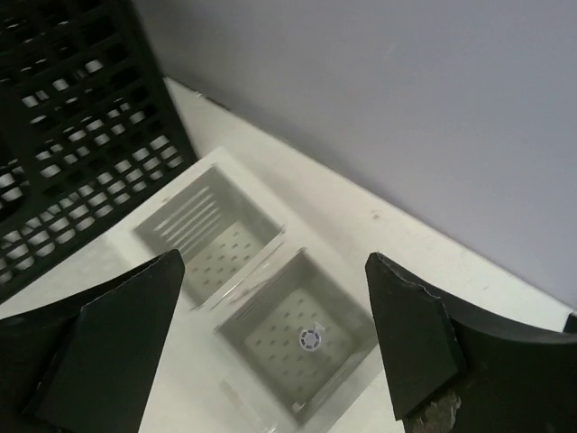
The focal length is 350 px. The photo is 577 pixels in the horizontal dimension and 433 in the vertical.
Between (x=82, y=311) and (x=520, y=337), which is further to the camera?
(x=82, y=311)

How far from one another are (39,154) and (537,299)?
469 millimetres

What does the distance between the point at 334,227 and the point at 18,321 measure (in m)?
0.33

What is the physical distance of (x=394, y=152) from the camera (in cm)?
33.6

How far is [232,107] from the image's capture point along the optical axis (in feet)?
1.50

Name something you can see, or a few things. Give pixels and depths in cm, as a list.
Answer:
- pen (311, 338): 33.0 cm

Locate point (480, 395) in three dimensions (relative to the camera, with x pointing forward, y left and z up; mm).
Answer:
(65, -36, -32)

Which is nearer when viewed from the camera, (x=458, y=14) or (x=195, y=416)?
(x=458, y=14)

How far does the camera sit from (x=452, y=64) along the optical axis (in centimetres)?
23.3

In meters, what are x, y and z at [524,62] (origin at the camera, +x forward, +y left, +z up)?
(0.206, -0.139, 0.094)

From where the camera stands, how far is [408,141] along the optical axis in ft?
1.03

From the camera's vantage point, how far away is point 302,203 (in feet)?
1.30

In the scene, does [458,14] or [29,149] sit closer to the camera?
[458,14]

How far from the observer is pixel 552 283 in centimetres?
34.1

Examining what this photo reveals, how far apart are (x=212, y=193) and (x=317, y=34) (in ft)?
0.50

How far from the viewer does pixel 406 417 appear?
104 millimetres

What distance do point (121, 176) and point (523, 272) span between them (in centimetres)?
41.2

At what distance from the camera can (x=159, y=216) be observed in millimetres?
256
